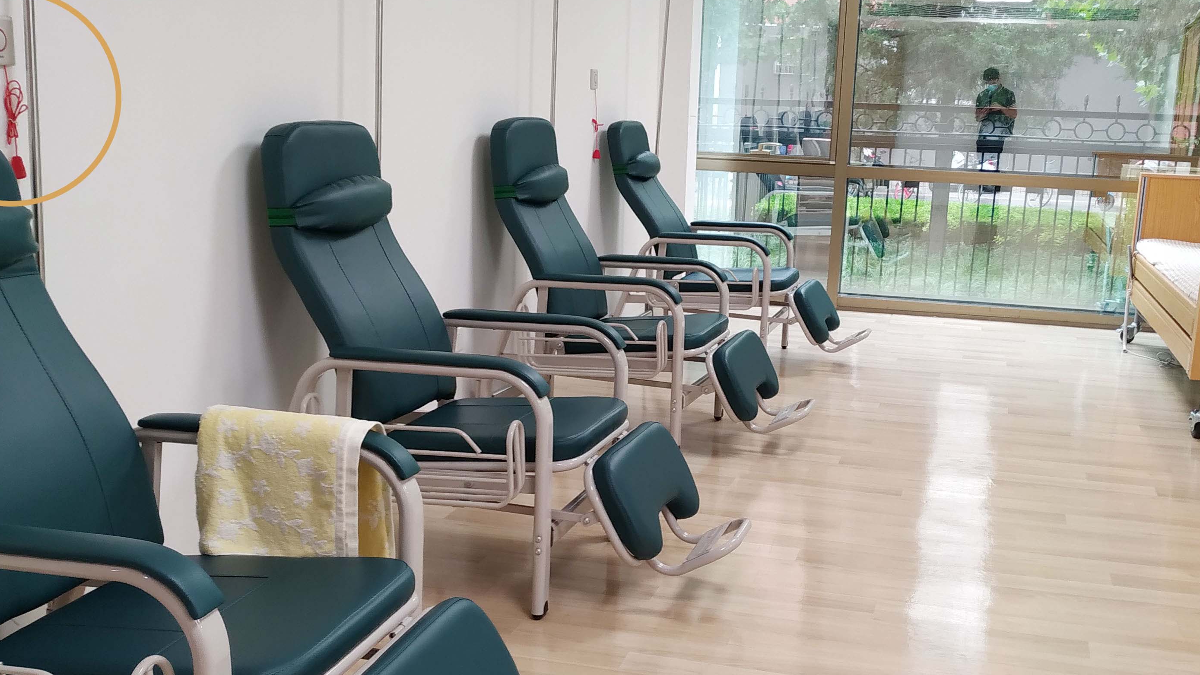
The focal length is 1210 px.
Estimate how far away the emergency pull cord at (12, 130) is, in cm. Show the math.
Edge pixels: (12, 77), (19, 179)
True size: about 18.2 cm
Size in the image = sqrt((19 - 12)^2 + (179 - 77)^2) = 102 px
Distance = focal length * true size / size in the image = 1210 * 18.2 / 102 = 215.9 cm
